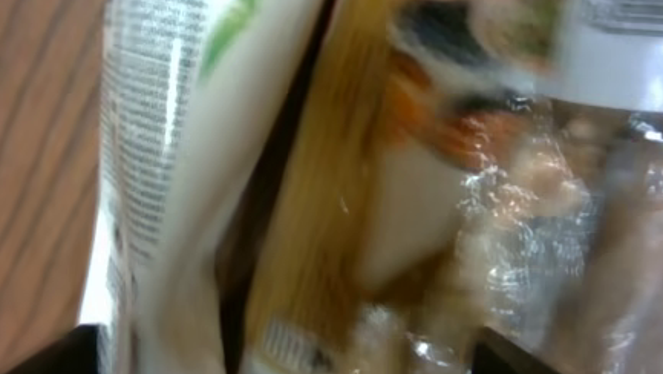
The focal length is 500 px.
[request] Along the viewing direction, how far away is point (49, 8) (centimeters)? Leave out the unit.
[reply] 13.2
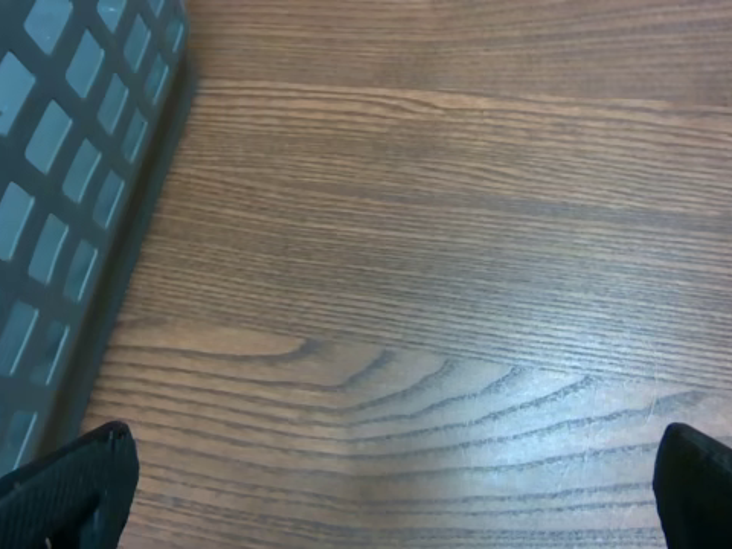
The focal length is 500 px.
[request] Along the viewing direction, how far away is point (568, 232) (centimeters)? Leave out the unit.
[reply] 25.0
